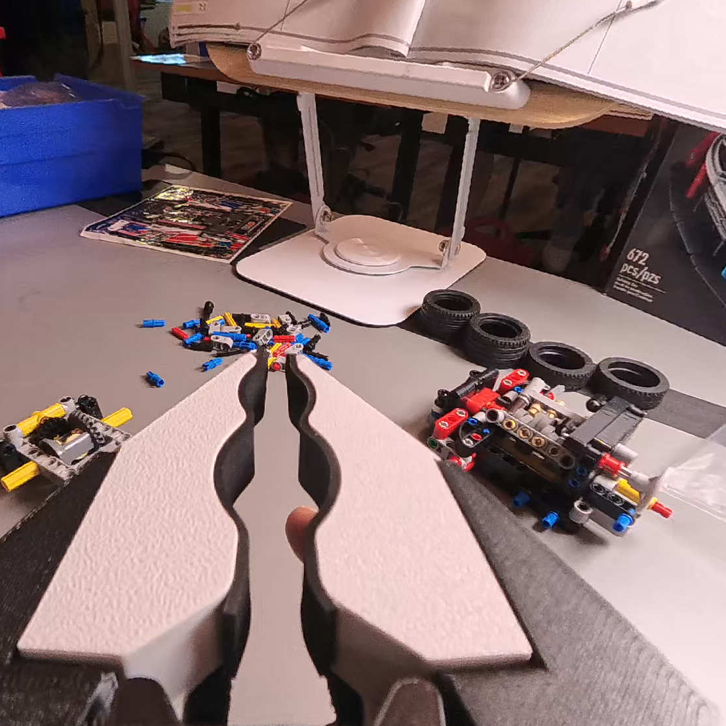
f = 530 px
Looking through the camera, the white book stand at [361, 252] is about 20.1 inches away.
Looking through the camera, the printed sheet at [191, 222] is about 22.3 inches away.
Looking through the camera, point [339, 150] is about 76.8 inches away.
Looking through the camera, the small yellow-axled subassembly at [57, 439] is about 9.6 inches away.
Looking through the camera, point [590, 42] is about 13.9 inches away.
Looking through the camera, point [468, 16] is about 14.5 inches away.
